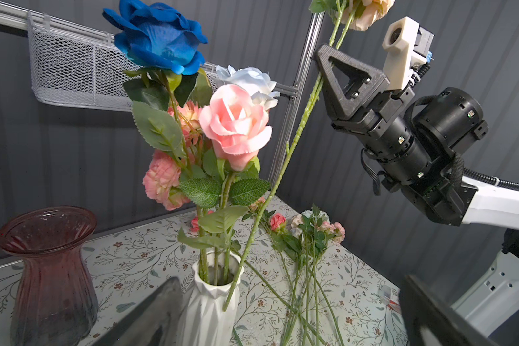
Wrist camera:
Input: Is the white ribbed vase at [210, 309] placed to the right of the hand? Reply YES or NO.
Output: NO
Input: Hey, can you tell whether the pink rose at [236, 125] is left or right of the gripper in this picture?
Output: left
Input: Seen from the camera, does the pink rose at [236, 125] appear closer or farther than the white ribbed vase at [210, 309]?
Output: closer
Input: If you start at the white ribbed vase at [210, 309] and move toward the pink rose at [236, 125] in the picture, do you go down or up?
Output: up
